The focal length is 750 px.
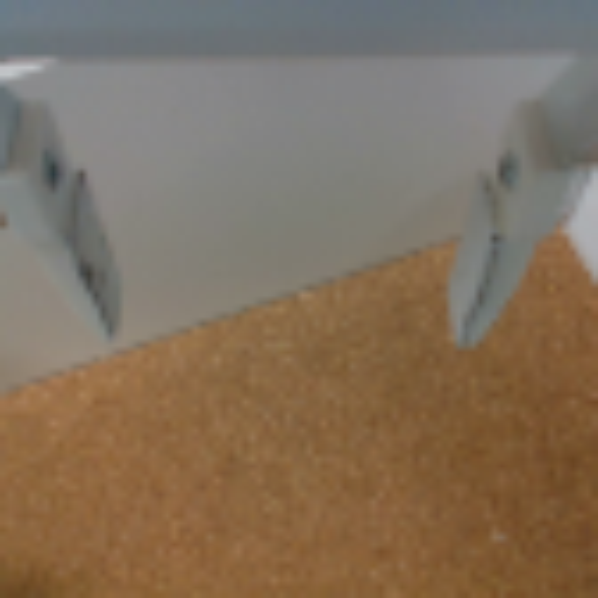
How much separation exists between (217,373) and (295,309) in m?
0.070

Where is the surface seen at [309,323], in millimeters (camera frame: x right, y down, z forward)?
(2, 17, 519)

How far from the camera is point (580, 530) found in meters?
0.415

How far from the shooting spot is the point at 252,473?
47.2cm

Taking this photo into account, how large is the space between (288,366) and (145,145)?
0.193 m

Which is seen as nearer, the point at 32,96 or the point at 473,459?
the point at 32,96

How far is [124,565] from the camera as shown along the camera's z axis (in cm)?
45.9

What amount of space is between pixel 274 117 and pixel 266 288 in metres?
0.157

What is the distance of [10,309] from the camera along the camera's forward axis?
1.484 ft

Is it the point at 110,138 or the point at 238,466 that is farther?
the point at 238,466

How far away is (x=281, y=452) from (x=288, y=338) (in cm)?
8.1

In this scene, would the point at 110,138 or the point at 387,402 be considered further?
the point at 387,402

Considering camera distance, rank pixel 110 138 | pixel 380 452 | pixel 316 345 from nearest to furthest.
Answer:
pixel 110 138, pixel 380 452, pixel 316 345

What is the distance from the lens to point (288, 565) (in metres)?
0.438

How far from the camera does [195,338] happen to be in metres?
0.532

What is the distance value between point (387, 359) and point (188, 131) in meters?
0.206

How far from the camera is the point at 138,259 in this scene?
0.449 meters

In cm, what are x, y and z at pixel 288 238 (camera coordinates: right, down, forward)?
(-1.1, -3.9, 46.9)

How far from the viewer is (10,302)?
1.465ft

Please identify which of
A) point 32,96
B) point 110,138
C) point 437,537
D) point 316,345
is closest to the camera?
point 32,96

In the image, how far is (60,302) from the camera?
1.503 ft

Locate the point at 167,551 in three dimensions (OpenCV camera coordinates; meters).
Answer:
(-0.084, 0.153, 0.457)

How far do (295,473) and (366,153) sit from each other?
201 mm
